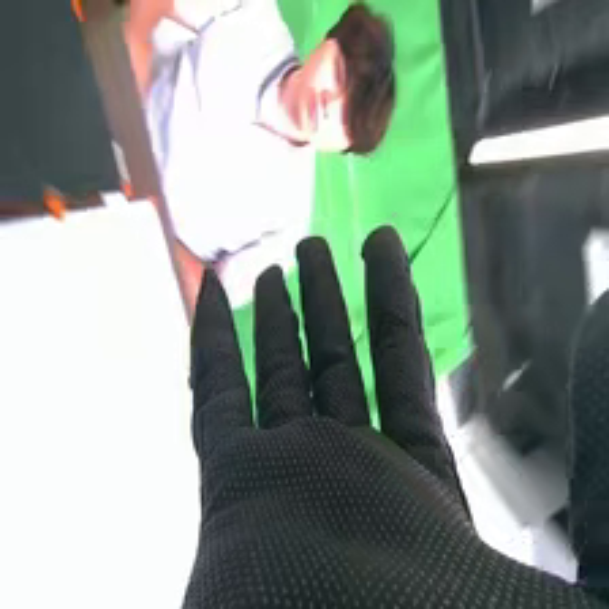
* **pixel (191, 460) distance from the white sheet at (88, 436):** 6.7 in
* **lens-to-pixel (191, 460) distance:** 14.9 in
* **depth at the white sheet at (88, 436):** 8.6 in
